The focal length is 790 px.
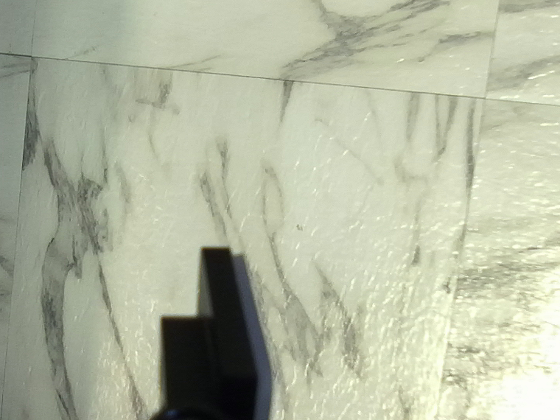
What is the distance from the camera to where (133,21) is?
55.2 cm

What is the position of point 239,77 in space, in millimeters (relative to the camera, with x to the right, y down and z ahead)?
(-29, -90, 559)

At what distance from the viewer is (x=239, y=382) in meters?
0.106

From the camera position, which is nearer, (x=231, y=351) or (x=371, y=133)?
(x=231, y=351)

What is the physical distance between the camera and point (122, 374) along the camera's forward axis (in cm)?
55.6

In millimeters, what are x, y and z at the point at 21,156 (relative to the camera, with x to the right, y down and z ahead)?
(-182, -39, 546)

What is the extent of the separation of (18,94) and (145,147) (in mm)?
97

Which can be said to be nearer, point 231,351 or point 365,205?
point 231,351

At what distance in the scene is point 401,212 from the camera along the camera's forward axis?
0.571 meters

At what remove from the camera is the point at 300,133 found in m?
0.563

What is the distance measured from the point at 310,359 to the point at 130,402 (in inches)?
5.19

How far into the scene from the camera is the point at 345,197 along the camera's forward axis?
567mm

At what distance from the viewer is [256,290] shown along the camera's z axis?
22.15 inches

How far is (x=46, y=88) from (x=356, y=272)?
25.1 cm

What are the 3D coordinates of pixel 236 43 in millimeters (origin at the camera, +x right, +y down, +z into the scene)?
(-31, -112, 558)

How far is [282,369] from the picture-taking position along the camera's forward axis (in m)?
0.566

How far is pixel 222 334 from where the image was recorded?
115 millimetres

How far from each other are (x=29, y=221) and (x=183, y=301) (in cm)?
12.4

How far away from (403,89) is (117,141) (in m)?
0.196

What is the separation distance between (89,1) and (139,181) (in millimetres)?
128
